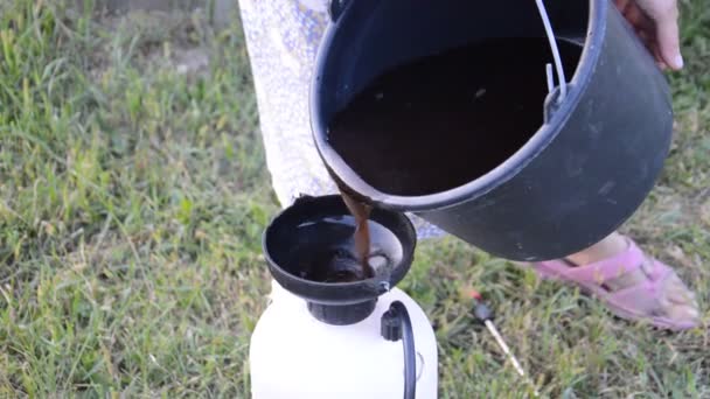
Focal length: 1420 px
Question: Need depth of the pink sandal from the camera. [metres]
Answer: Approximately 1.72 m.

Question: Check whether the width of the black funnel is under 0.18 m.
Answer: Yes.

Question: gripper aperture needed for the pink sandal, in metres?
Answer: Approximately 0.09 m.

